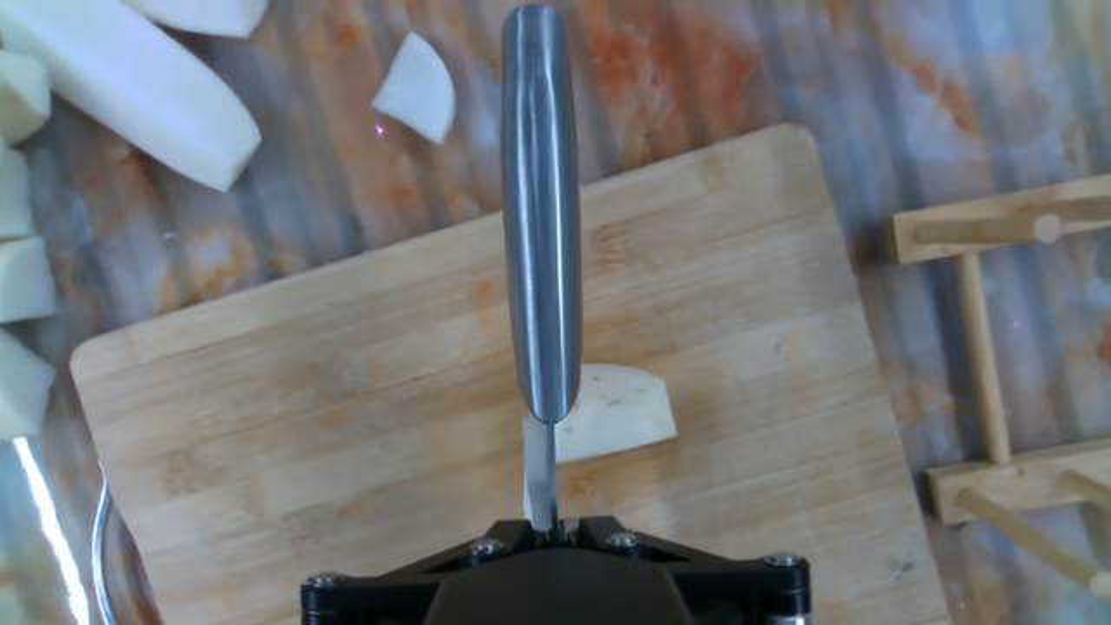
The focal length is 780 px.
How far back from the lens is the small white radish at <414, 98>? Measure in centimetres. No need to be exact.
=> 34 cm, roughly.
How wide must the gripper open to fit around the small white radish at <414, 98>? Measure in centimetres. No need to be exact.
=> About 3 cm across.
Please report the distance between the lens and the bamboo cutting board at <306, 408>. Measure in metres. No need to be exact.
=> 0.34 m.
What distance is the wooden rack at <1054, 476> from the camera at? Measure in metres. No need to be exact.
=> Depth: 0.33 m.
